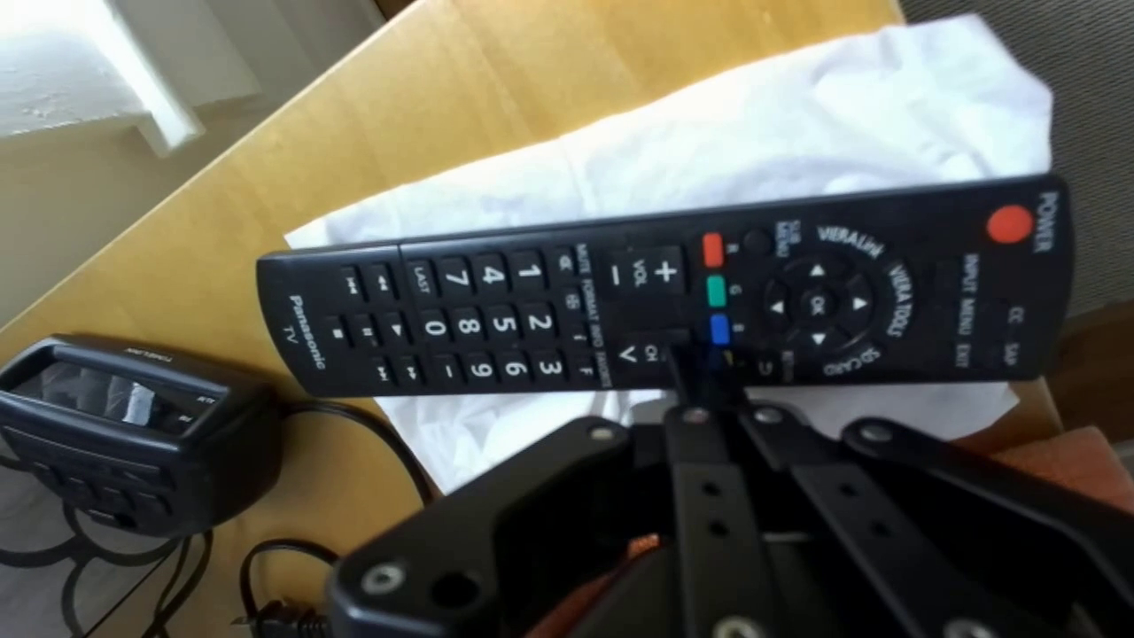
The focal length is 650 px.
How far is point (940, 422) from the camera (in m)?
0.171
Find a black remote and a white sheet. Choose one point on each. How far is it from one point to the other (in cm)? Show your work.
Black remote: pixel (663, 293), depth ≈ 16.6 cm
White sheet: pixel (709, 155), depth ≈ 16.7 cm
Offset in the image plane ≈ 3.7 cm
Depth offset = 16.7 − 16.6 = 0.1 cm
Total distance = √(offset in the image plane² + depth offset²) = √(3.7² + 0.1²) = 3.7 cm
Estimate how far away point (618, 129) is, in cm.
17.2
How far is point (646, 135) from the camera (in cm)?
17.0
